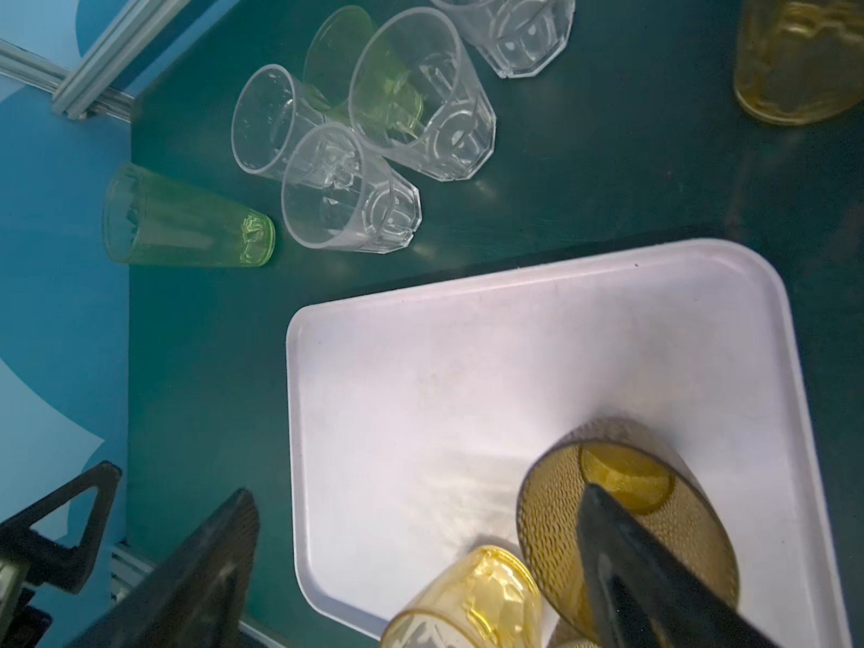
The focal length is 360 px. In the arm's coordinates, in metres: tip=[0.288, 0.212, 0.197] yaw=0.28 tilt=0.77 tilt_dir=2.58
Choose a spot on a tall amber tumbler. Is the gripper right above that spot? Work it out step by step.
Tall amber tumbler: at (819, 50)
Going straight down, the gripper lands at: (554, 409)
Offset right in the image ≈ 0.120 m
Offset up in the image ≈ 0.157 m
Image right, in the arm's axes = (cos(yaw), sin(yaw)) = (cos(0.28), sin(0.28)) = (0.961, 0.276)
Image up, in the arm's axes = (-sin(yaw), cos(yaw)) = (-0.276, 0.961)
Move = offset right × image right + offset up × image up = 0.120 × (0.961, 0.276) + 0.157 × (-0.276, 0.961) = (0.072, 0.184) m
New position = tip + move = (0.288, 0.212) + (0.072, 0.184) = (0.360, 0.396) m
Length of the move = √(0.072² + 0.184²) = 0.198 m
Lined up (within 0.02 m)? 0.198 ≥ 0.02, so no
